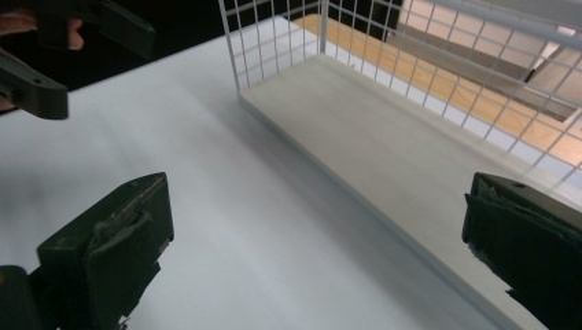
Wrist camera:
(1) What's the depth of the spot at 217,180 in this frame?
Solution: Approximately 31.7 cm
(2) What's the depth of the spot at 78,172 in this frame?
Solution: Approximately 33.2 cm
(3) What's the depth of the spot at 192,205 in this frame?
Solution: Approximately 29.8 cm
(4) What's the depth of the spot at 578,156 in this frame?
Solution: Approximately 32.7 cm
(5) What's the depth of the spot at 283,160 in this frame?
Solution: Approximately 33.2 cm
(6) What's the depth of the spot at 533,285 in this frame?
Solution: Approximately 6.8 cm
